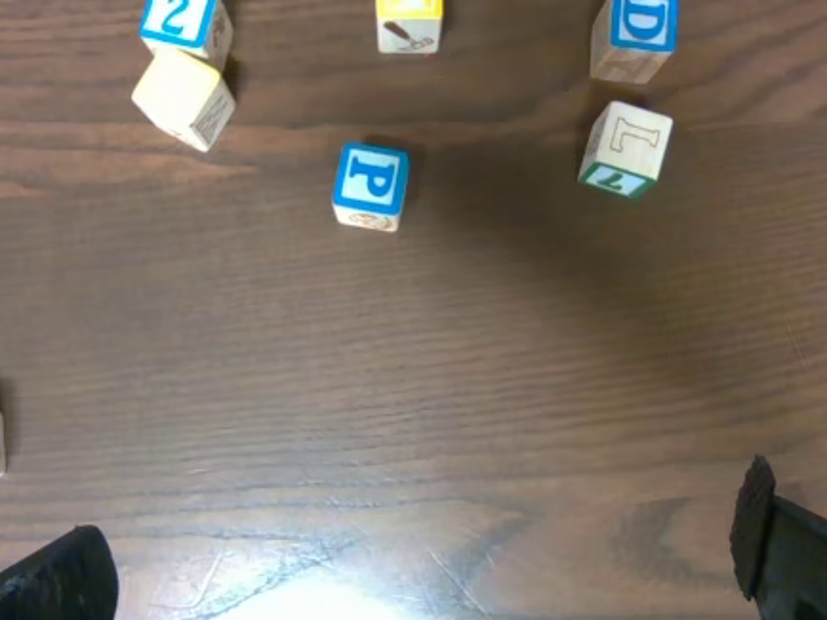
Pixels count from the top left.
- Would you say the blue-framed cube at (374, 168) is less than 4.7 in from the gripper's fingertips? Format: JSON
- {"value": false}
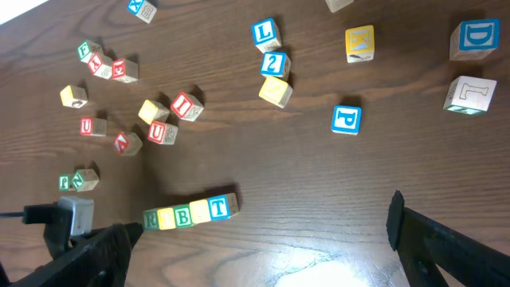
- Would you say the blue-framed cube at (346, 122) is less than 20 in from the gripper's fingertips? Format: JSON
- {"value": true}
